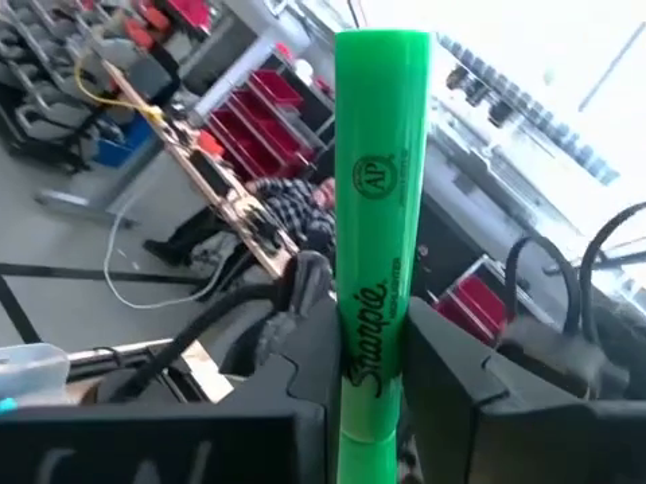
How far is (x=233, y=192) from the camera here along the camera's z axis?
7.372 ft

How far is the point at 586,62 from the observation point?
3.357m

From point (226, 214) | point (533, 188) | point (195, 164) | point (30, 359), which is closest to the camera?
point (30, 359)

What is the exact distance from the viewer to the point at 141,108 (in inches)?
90.21

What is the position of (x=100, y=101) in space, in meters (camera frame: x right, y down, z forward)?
(-1.268, -0.802, 2.505)

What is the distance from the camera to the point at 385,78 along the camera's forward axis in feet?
0.240

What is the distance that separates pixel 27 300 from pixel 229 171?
110.2 centimetres

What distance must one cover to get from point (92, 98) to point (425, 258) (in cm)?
327.7

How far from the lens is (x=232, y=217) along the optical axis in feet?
6.634

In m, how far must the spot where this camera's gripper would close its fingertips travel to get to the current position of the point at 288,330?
0.343

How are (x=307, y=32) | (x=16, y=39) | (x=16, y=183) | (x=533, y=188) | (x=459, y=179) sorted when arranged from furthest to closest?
(x=307, y=32) → (x=459, y=179) → (x=533, y=188) → (x=16, y=39) → (x=16, y=183)

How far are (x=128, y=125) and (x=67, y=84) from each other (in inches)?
36.26

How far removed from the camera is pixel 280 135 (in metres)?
5.094

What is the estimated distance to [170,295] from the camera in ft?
9.044

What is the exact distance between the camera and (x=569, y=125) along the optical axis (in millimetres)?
3644

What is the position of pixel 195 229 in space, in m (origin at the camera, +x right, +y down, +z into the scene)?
(-0.869, -0.087, 3.005)

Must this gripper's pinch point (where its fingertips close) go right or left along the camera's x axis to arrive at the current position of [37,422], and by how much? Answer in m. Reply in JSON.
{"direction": "left", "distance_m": 0.036}

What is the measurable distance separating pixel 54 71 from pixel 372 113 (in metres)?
3.088

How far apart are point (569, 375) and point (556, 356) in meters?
0.011

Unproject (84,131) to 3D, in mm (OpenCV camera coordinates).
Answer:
(-1524, -709, 2807)

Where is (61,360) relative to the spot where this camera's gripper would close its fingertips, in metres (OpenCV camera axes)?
(-0.268, 0.096, 0.318)

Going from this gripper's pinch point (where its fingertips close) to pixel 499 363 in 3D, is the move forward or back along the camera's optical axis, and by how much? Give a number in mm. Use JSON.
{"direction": "back", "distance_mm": 39}

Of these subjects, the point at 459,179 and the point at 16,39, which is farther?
the point at 459,179

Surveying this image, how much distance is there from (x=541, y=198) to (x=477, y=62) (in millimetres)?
1376

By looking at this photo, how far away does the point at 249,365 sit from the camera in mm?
421

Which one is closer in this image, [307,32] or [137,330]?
[137,330]

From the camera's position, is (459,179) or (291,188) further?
(459,179)
